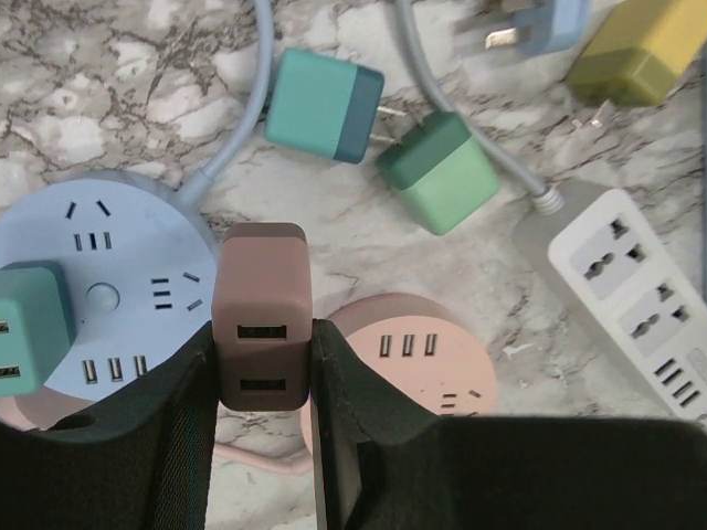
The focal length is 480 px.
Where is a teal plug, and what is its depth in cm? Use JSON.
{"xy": [11, 317], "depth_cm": 16.9}
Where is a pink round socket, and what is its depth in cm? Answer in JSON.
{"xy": [421, 352], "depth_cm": 24.5}
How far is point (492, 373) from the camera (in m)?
0.255
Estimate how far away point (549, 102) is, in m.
0.242
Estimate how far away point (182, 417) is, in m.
0.076
